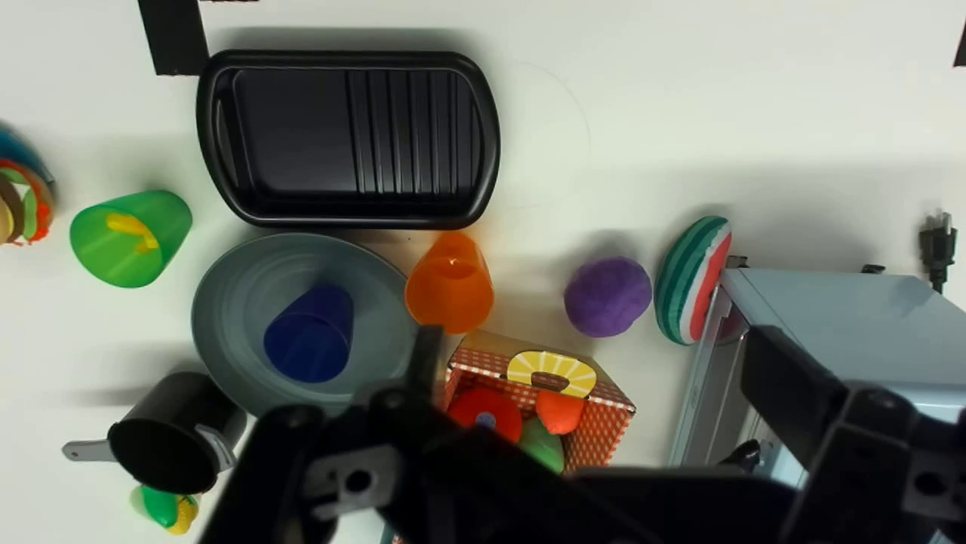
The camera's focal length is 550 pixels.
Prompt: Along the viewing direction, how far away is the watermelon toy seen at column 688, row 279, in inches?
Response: 19.7 inches.

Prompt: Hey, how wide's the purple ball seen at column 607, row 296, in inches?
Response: 3.3 inches.

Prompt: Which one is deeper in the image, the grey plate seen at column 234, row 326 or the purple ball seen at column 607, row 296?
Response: The grey plate.

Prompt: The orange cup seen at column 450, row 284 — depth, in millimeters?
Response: 549 millimeters.

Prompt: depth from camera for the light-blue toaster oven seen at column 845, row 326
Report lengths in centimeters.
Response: 43.5 centimeters.

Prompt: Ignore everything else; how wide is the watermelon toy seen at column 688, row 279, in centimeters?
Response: 5.2 centimeters.

